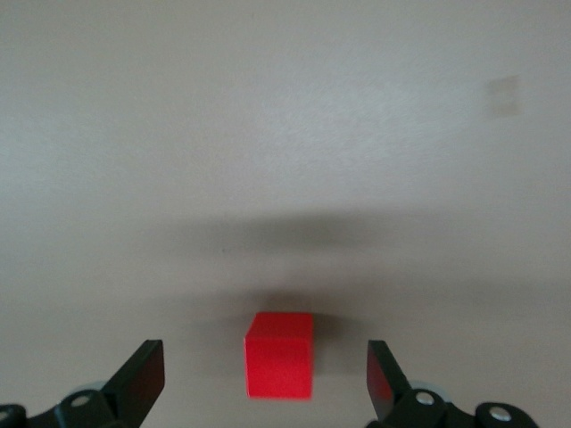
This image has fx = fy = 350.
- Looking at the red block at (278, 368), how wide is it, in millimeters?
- 50 millimeters.
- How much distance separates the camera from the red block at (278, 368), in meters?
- 0.244 meters.
